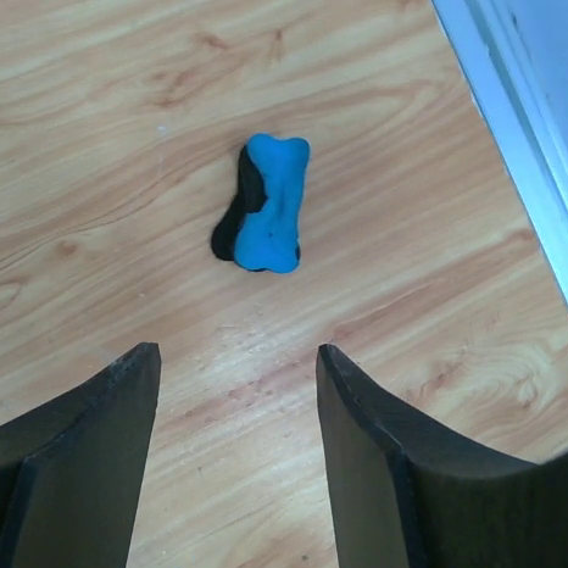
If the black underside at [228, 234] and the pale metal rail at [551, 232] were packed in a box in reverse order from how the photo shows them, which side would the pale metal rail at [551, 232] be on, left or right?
Left.

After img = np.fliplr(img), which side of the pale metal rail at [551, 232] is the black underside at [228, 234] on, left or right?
Right.

